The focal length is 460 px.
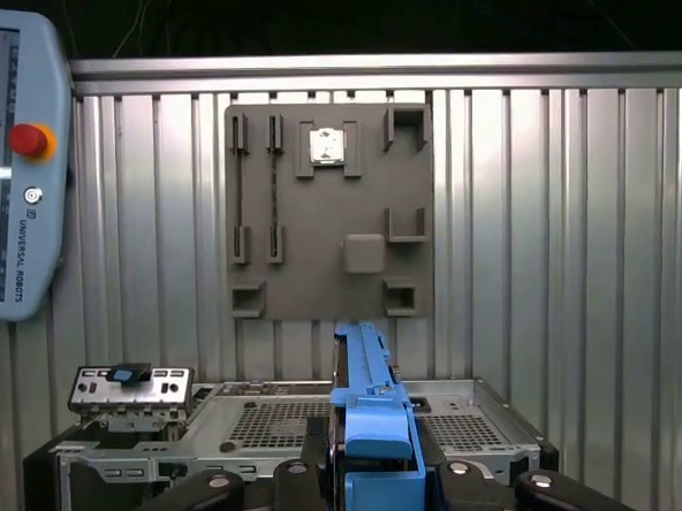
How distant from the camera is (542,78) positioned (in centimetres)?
46.7

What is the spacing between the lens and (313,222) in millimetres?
462

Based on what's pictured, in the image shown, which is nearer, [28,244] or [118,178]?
[28,244]

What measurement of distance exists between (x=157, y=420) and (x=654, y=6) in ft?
5.34

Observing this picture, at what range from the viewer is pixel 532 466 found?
1.004ft

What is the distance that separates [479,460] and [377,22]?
126.6 cm

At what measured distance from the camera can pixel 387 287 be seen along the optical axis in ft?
1.39

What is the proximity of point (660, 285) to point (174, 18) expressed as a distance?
136.0 cm

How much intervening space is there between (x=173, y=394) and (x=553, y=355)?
37.5 cm

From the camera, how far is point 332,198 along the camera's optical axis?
460 mm

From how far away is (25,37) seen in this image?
430 millimetres

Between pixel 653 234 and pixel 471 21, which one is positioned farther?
pixel 471 21

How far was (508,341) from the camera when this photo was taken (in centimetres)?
47.4

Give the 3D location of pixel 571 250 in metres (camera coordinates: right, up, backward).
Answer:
(0.241, 0.005, -0.472)

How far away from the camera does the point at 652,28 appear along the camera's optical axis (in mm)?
1288

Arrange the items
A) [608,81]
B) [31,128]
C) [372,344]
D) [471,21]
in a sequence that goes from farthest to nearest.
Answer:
[471,21] → [608,81] → [31,128] → [372,344]

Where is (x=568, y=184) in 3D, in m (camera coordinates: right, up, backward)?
(0.236, 0.074, -0.470)

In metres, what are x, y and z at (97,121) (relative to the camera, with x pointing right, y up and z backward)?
(-0.251, 0.138, -0.468)

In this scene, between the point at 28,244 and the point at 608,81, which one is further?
the point at 608,81

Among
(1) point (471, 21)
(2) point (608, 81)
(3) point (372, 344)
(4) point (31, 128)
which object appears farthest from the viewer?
(1) point (471, 21)

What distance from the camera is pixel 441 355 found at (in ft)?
1.56

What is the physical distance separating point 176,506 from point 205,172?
41.7cm

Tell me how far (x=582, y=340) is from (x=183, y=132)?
0.47 metres
